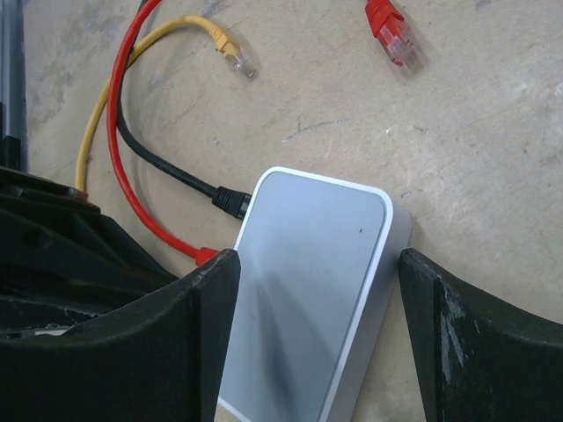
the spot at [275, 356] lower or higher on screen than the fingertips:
lower
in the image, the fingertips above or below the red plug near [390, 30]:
below
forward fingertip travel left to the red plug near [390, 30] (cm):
9
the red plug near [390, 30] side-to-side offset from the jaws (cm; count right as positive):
+3
